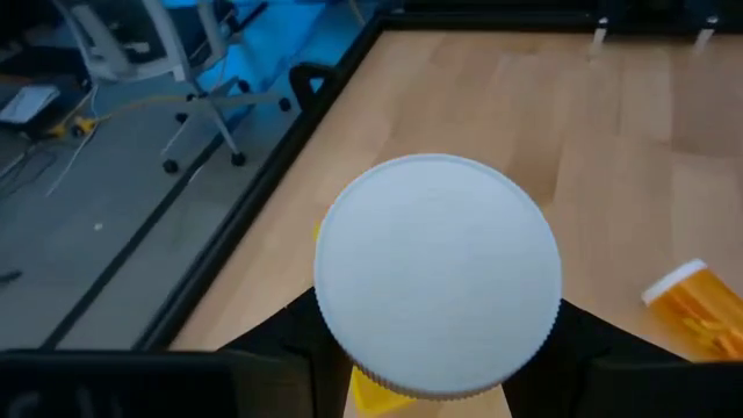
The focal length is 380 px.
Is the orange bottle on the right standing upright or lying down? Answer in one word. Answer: Lying
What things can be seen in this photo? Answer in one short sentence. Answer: A round white lid held in a black gripper, an orange bottle with a white cap, a wooden table, an office chair and some cables on the floor are in view.
Please work out how wide the cap at (x=438, y=269) is. Roughly is fine. Answer: About 44 millimeters.
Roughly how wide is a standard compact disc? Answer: About 12 centimetres
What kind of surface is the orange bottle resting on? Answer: A light wooden tabletop
